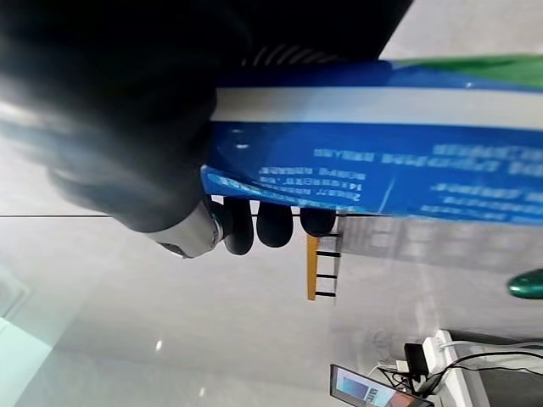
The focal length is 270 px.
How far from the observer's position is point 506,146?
0.071 meters

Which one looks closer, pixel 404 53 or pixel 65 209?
pixel 404 53

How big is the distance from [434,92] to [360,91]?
0.018 meters

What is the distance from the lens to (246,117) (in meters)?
0.082

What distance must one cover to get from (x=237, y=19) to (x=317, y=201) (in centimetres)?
5.8

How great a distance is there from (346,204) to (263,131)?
0.042 m

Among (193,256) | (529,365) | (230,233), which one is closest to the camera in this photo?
(193,256)

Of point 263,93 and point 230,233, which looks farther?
point 230,233

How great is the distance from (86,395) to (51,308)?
1.606 ft

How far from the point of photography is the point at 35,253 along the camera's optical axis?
860 mm

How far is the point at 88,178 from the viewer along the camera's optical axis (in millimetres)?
70

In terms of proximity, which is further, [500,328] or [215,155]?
[500,328]

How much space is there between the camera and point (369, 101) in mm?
75

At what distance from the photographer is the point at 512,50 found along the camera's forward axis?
0.294m

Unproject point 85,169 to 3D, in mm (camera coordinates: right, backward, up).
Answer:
(-43, -68, 12)

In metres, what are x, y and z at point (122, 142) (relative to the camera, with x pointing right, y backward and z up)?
(-0.032, -0.064, 0.018)

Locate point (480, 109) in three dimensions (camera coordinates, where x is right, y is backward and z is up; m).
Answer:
(0.056, -0.067, 0.027)

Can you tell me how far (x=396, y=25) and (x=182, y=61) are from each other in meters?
0.058

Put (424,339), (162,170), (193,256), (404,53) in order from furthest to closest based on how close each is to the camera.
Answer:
(424,339) → (404,53) → (193,256) → (162,170)

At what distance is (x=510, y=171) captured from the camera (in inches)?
3.20

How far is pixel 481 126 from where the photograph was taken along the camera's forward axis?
0.067 meters

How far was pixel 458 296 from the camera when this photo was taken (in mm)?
585

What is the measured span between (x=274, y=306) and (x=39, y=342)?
1.410m
